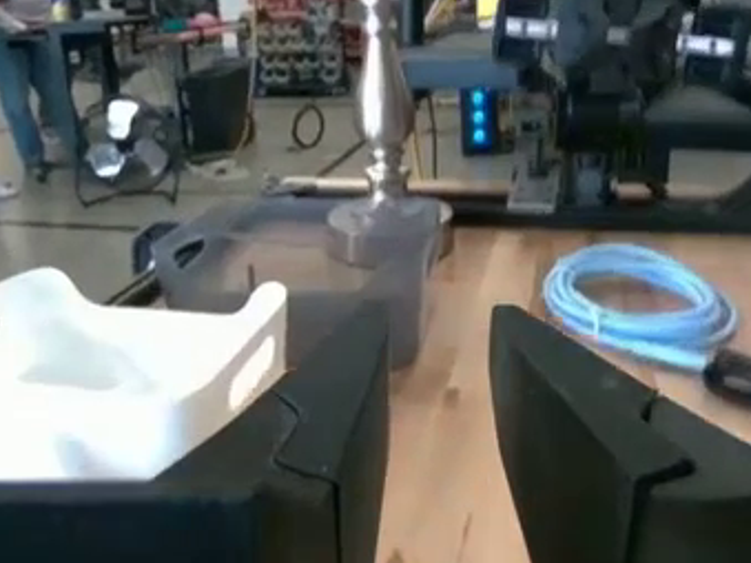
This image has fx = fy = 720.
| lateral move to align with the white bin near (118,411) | 126 mm to the left. |
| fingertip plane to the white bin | 174 mm. |
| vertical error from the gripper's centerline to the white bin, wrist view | 139 mm down. |
